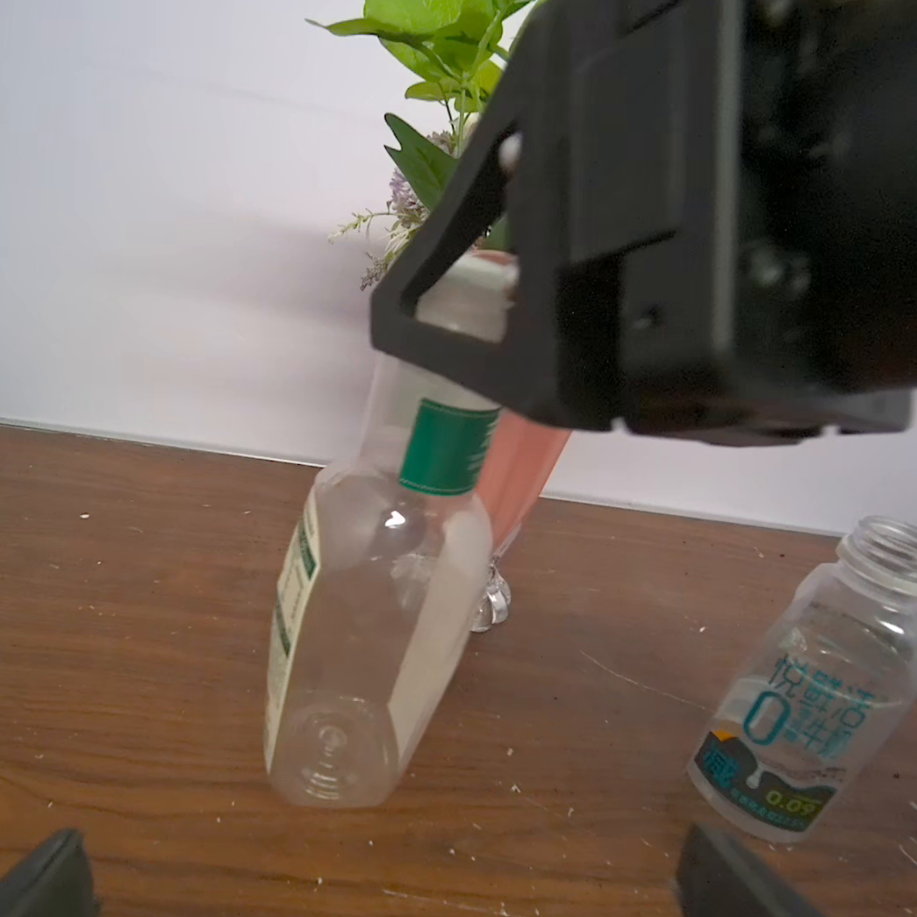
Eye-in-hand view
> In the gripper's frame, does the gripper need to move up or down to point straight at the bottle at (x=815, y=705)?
down
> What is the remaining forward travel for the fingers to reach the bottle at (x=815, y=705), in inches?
about 5.8 inches
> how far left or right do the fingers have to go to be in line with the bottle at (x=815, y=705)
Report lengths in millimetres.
208 millimetres right
